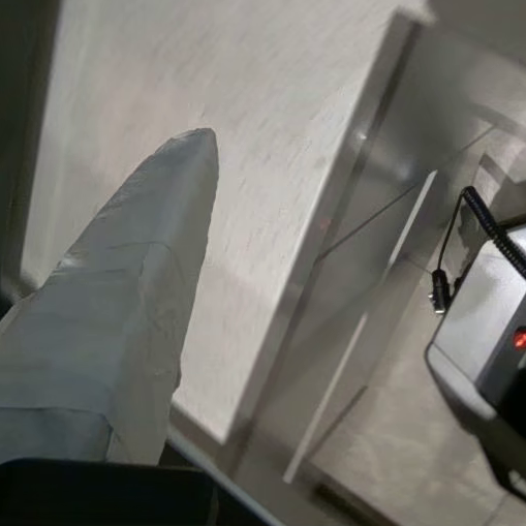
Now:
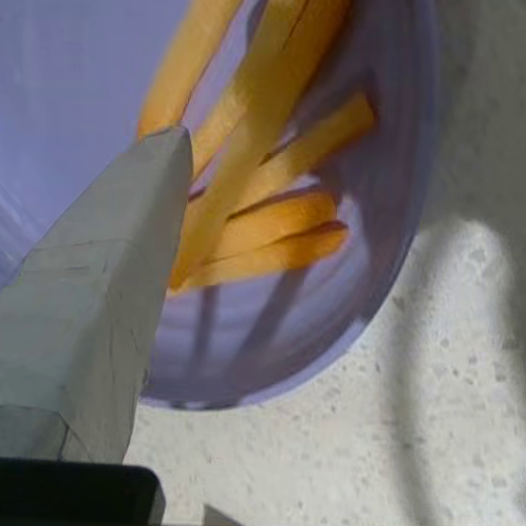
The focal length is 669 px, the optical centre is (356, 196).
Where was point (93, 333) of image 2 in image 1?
on the gripper
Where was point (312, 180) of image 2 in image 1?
out of view
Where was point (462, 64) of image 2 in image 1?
out of view
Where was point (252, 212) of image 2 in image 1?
out of view
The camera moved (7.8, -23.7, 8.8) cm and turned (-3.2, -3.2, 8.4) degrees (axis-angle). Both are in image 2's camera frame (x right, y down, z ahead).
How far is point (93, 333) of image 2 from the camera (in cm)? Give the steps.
Same point in image 1: it moves with the camera, so can't triangulate
Depth by eye ≈ 8.0 cm
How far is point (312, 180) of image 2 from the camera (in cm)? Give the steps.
Same point in image 1: out of view, so can't triangulate
Depth by eye ≈ 16.6 cm
